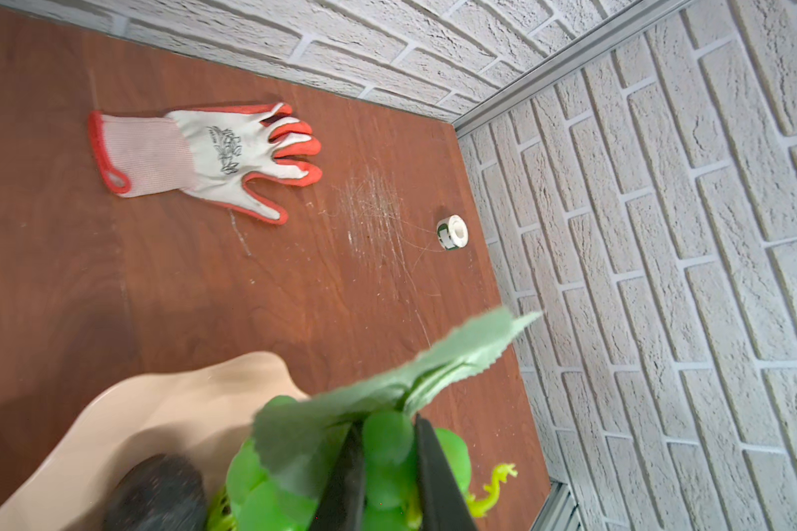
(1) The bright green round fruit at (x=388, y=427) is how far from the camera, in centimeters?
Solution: It's 8.3 cm away.
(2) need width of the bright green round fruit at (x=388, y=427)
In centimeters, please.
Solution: Looks like 1.2 cm.
